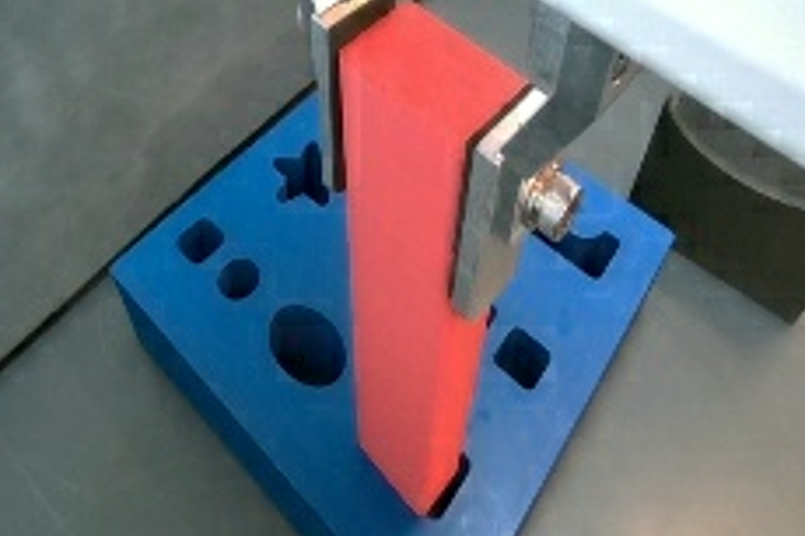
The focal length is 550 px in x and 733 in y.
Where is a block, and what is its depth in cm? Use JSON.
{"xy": [414, 89], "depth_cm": 12.5}
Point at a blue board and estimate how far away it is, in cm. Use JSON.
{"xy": [246, 278], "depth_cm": 31.7}
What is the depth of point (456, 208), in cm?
12.8
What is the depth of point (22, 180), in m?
0.334
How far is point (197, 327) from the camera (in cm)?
28.5
